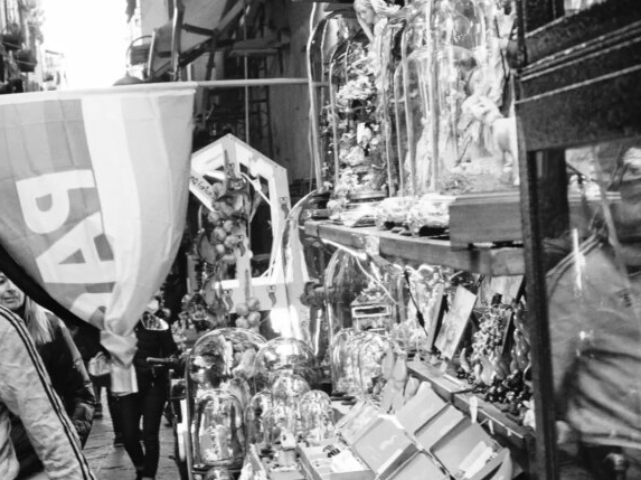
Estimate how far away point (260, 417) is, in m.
6.523
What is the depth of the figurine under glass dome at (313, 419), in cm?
608.2
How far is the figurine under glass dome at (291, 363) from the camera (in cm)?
694.5
